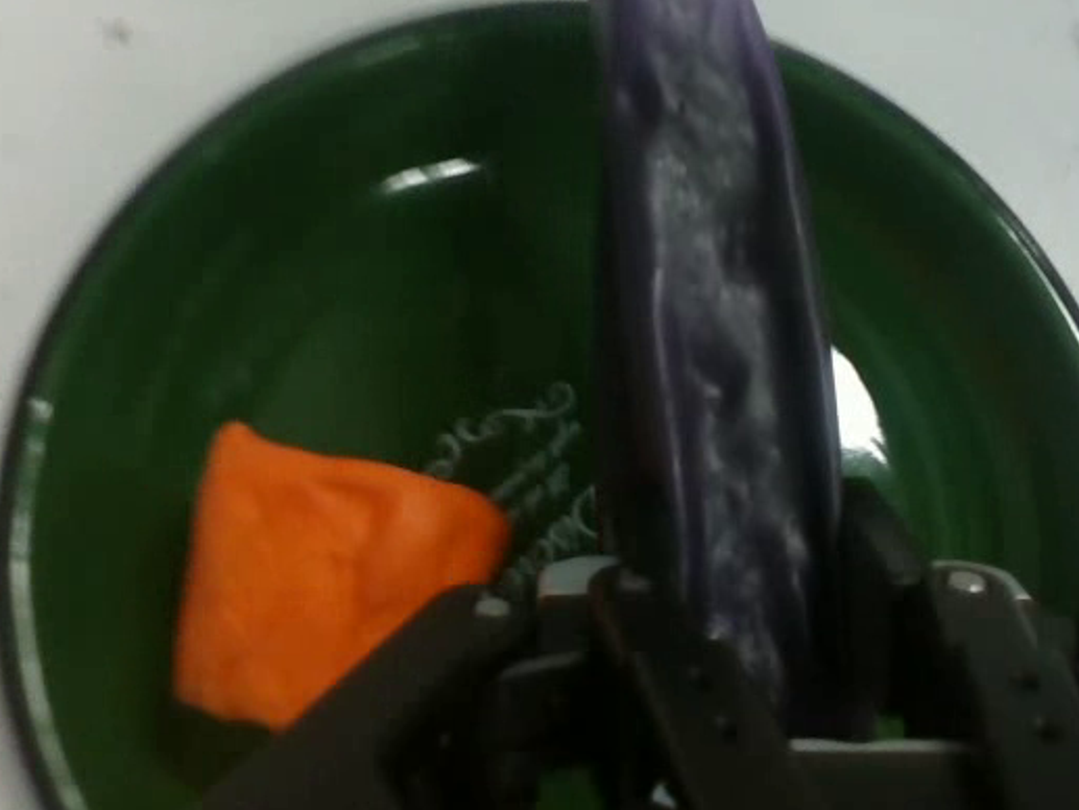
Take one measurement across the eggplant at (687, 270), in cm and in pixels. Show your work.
Physical size: about 2.9 cm
Opposite edges: (603, 275), (813, 263)
Size in pixels = sqrt((813 - 603)^2 + (275 - 263)^2) = 210 px
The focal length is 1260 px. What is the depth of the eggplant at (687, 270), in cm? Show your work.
Distance from the camera = focal length * physical size / size in pixels = 1260 * 2.9 / 210 = 17.4 cm
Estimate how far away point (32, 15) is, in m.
0.306
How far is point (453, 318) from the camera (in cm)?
28.5
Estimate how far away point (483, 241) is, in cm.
29.0
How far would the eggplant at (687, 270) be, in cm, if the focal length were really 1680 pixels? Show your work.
Distance from the camera = focal length * physical size / size in pixels = 1680 * 2.9 / 210 = 23.2 cm
